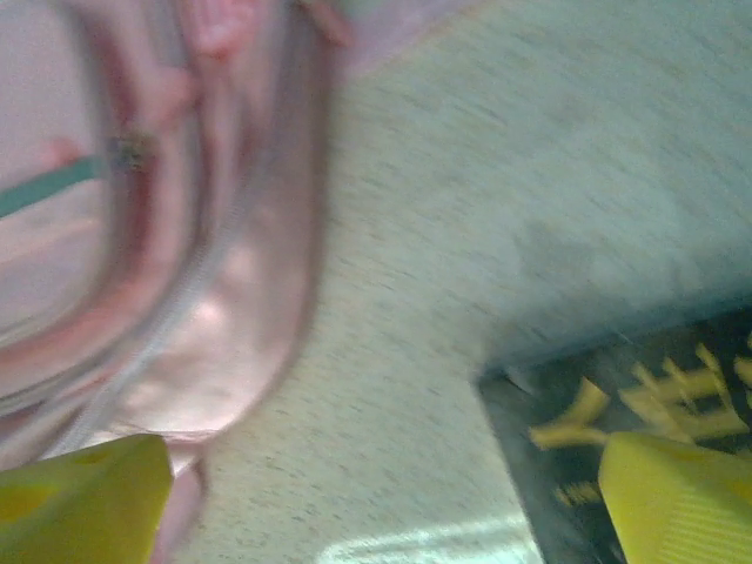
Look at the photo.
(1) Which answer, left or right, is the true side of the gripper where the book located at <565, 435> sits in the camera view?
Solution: Right.
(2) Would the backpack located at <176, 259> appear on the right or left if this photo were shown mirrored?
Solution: Right.
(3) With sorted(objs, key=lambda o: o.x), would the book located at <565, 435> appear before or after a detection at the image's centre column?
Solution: After.
